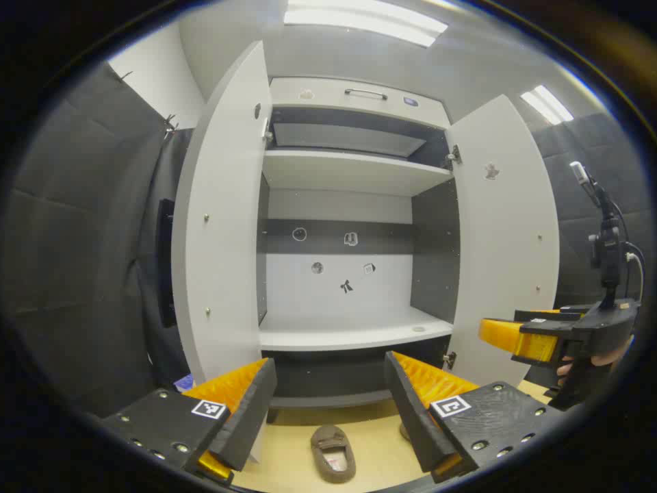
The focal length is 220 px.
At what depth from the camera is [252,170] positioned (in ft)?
1.207

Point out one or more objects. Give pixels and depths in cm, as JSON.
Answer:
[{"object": "handle", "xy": [366, 92], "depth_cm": 50.0}]

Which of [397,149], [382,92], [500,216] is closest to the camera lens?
[500,216]

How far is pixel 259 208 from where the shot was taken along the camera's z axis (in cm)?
55.7

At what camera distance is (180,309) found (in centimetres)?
14.5

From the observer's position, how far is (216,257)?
0.220 m

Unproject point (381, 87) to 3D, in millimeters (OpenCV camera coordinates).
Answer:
(175, -579, 511)

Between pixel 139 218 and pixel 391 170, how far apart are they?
92.2 centimetres

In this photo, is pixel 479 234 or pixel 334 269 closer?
pixel 479 234

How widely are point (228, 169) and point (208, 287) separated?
0.537 ft

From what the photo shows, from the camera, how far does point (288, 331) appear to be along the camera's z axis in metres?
0.463

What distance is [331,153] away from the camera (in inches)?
19.38

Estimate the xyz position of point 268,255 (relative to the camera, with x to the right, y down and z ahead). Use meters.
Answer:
(-0.192, 0.031, 0.682)

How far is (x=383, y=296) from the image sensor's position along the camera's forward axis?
2.315 ft

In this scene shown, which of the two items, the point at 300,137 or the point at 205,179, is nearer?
the point at 205,179

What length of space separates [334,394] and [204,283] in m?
0.472

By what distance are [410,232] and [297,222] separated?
0.393 m

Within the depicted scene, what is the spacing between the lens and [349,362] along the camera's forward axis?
0.597m
